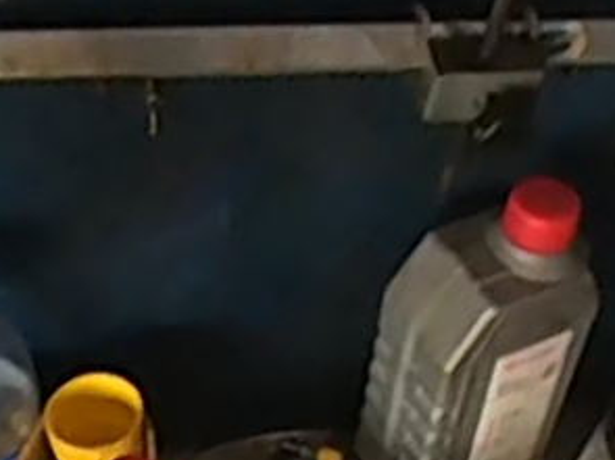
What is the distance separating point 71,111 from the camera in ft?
1.774

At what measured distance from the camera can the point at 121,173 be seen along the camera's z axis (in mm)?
562

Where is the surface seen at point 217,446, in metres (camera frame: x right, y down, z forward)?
(-0.044, 0.106, 0.670)

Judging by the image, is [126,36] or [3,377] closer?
[126,36]

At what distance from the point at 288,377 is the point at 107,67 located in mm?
222

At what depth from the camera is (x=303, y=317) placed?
2.121ft

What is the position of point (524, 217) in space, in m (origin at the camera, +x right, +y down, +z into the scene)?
(0.088, -0.005, 0.562)

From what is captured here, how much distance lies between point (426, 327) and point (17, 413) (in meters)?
0.174

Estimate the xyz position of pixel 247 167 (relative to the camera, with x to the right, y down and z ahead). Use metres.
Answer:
(-0.026, -0.026, 0.584)

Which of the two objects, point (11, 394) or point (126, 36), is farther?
point (11, 394)

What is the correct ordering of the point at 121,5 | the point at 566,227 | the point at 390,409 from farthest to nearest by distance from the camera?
the point at 390,409, the point at 566,227, the point at 121,5

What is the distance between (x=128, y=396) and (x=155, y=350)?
0.043 meters

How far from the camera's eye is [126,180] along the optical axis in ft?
1.853

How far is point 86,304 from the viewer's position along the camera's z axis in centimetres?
59.7

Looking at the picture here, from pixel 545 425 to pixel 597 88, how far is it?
0.171m

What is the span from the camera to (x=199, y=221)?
1.925 feet

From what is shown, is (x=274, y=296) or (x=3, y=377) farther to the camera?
(x=274, y=296)

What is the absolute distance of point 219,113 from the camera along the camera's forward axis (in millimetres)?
557

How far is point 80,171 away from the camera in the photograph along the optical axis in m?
0.558

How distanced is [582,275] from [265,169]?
14.1cm

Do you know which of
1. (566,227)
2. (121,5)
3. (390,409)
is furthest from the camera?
(390,409)

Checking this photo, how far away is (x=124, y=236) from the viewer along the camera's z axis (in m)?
0.582

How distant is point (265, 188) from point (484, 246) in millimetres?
97
